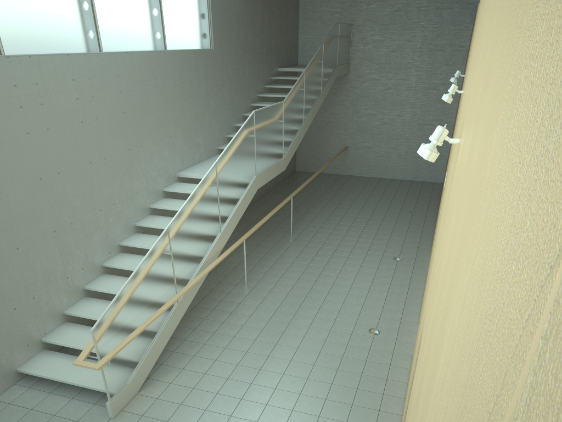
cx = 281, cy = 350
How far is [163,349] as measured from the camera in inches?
242

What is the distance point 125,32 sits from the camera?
6679 millimetres

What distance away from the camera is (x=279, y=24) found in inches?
468

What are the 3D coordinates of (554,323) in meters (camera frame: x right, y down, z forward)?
(0.12, -0.01, 0.20)

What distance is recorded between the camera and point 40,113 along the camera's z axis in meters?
5.52

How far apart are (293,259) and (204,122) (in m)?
3.22

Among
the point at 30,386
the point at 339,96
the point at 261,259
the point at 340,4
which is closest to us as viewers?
the point at 30,386

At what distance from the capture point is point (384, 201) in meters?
12.5

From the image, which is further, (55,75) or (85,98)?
(85,98)

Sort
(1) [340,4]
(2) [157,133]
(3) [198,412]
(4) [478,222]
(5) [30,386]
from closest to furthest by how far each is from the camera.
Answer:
(4) [478,222], (3) [198,412], (5) [30,386], (2) [157,133], (1) [340,4]

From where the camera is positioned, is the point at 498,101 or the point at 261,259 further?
the point at 261,259

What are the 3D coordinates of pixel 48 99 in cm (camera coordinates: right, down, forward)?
(-279, -301, 558)

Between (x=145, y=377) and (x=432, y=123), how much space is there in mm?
11960

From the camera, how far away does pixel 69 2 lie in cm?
567

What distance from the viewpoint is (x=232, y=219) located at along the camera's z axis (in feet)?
24.7

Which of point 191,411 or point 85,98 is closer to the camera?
point 191,411

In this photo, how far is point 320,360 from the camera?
634cm

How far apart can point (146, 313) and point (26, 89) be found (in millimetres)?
2824

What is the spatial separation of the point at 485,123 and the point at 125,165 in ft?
24.0

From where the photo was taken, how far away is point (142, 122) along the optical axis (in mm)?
7368

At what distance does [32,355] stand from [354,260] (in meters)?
5.93

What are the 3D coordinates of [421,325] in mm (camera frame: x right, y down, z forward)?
(1146, -205, 3796)

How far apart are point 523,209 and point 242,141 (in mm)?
7796
